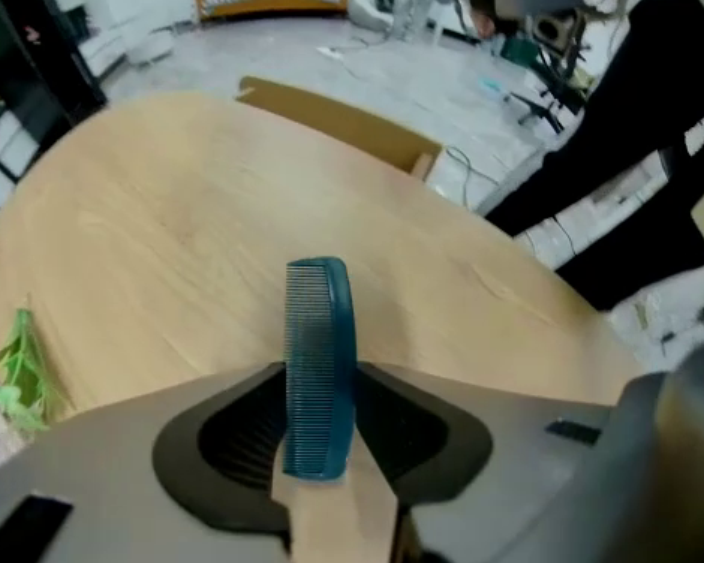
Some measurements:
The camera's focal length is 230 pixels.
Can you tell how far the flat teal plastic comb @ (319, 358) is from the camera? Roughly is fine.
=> Approx. 105 millimetres.
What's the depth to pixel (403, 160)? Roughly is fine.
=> Approx. 319 millimetres.
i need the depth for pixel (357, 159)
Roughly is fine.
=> Approx. 198 millimetres.
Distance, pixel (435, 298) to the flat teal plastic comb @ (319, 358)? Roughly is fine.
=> Approx. 100 millimetres.
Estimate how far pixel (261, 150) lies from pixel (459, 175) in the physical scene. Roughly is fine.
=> Approx. 1015 millimetres.
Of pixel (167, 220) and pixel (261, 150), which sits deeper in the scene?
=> Pixel (261, 150).
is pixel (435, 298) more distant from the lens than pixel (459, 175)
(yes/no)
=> No.
